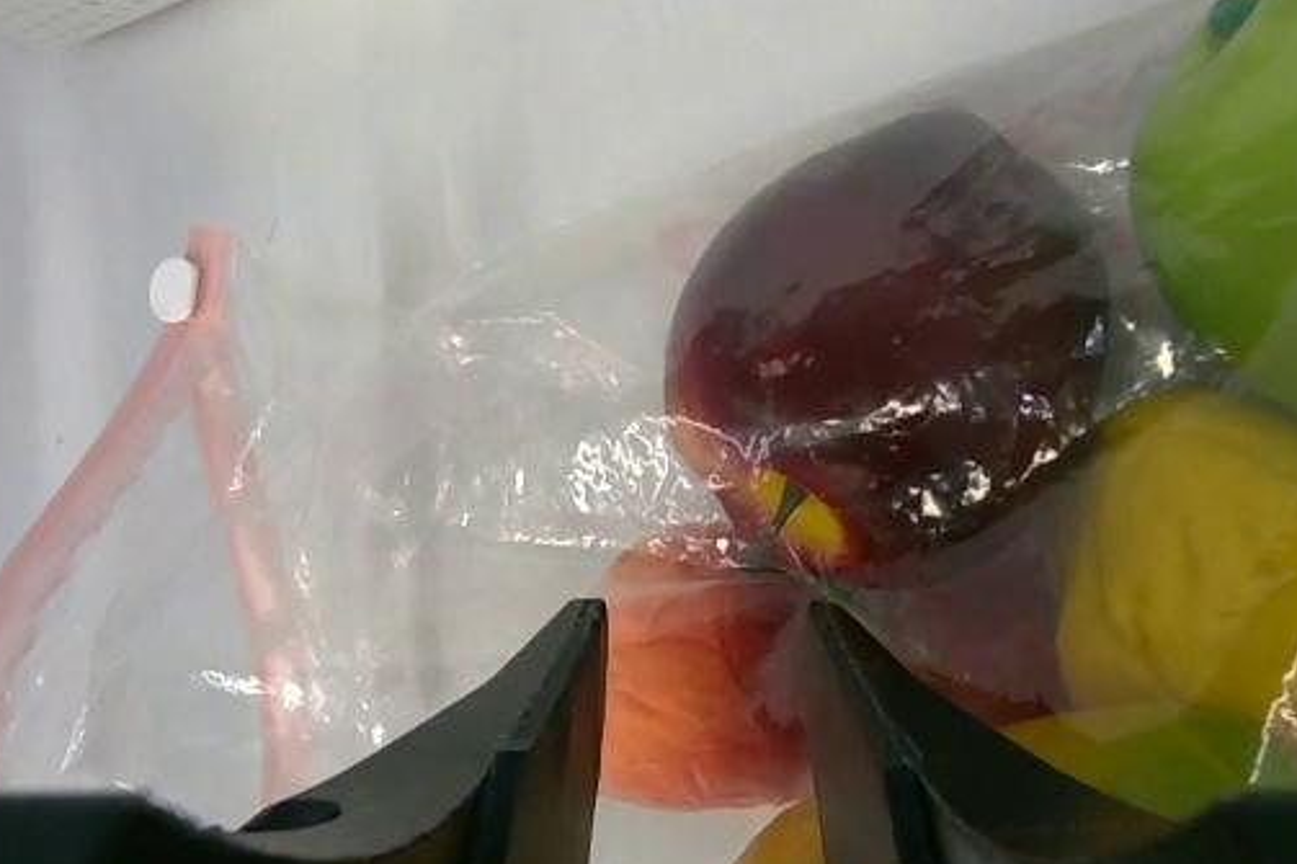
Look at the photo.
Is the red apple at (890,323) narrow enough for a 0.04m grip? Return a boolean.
False
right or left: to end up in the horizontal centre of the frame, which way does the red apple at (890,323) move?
Left
